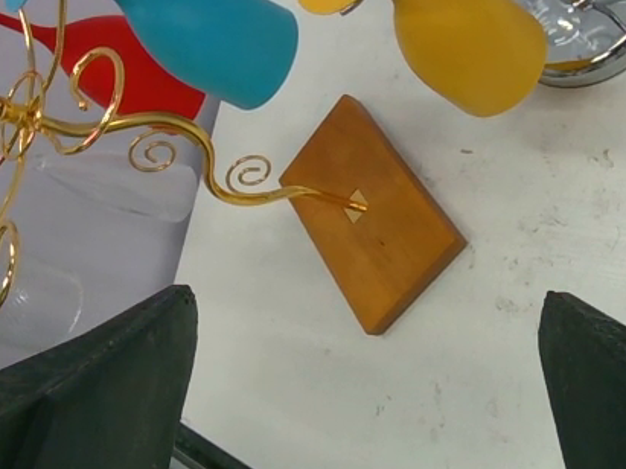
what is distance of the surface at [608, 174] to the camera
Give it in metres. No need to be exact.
0.47 metres.

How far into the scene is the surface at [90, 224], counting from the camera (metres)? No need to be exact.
0.79 metres.

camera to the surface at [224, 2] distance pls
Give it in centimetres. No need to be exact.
43 centimetres.

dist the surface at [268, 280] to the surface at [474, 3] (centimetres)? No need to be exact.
40 centimetres.

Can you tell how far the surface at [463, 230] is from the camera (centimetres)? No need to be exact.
55 centimetres.

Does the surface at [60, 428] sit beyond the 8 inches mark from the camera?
No.

